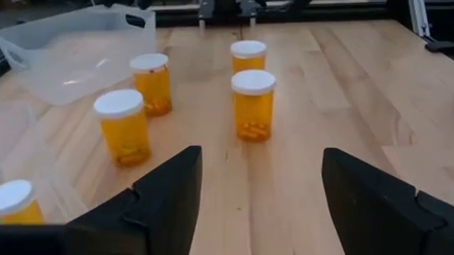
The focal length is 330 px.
Query: If you cut out the white cap at (x=252, y=82) and the small medicine bottle at (x=119, y=104) and pasted them in a row reversing their left-to-right order, which would be leftmost, the white cap at (x=252, y=82) or the small medicine bottle at (x=119, y=104)?
Result: The white cap
Query: If a divider were set up midway between the small medicine bottle at (x=119, y=104) and the white cap at (x=252, y=82), which compartment would the small medicine bottle at (x=119, y=104) end up in, from the camera's view: right or left?
Result: Left
